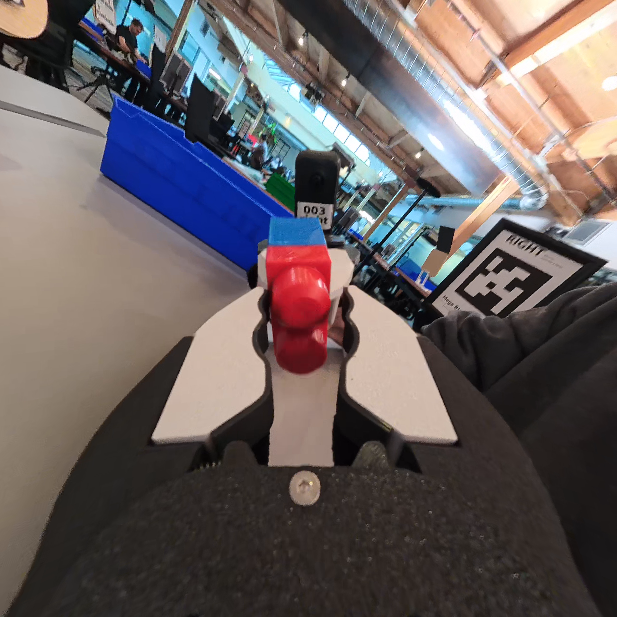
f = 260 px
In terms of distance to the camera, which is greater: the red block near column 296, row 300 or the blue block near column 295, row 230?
the blue block
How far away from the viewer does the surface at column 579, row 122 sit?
122.0 in
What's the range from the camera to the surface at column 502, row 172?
150.8 in
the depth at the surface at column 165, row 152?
14.2 in
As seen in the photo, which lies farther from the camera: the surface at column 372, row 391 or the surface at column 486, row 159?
the surface at column 486, row 159
